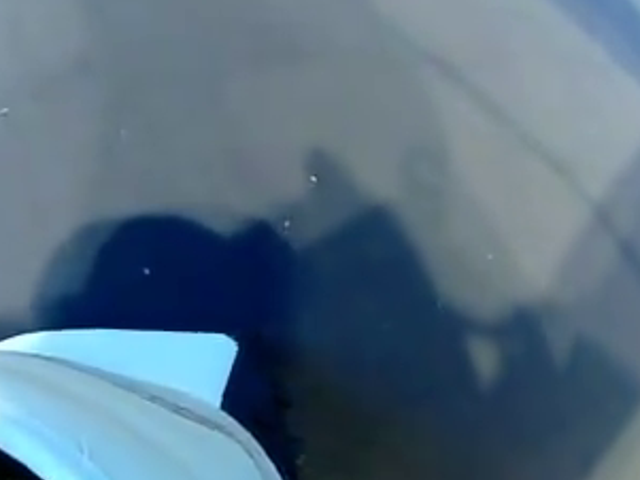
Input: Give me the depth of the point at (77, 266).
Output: approx. 13.0 centimeters
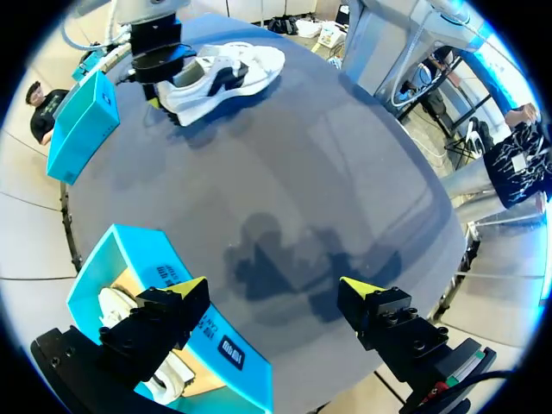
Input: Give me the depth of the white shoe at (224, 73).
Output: approx. 25.5 centimeters
